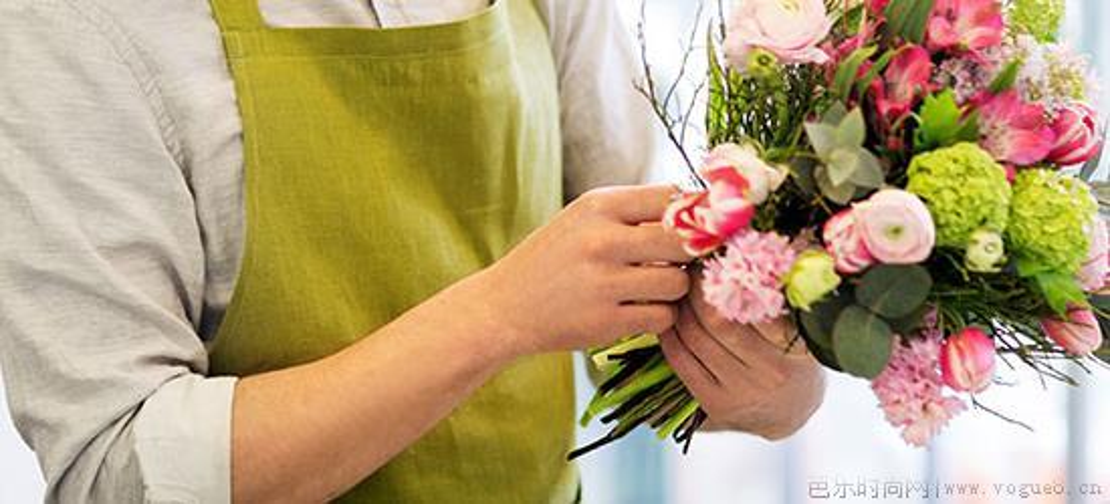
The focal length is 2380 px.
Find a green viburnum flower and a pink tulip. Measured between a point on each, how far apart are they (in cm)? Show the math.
Green viburnum flower: at (961, 192), depth ≈ 155.9 cm
Pink tulip: at (711, 212), depth ≈ 161.4 cm
Difference in the image plane ≈ 16.1 cm
Depth difference = 161.4 - 155.9 = 5.5 cm
Straight-line distance = √(difference in the image plane² + depth difference²) = √(16.1² + 5.5²) = 17.0 cm
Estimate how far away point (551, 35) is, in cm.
218.5
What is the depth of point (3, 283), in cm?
178.3
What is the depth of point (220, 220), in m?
1.87
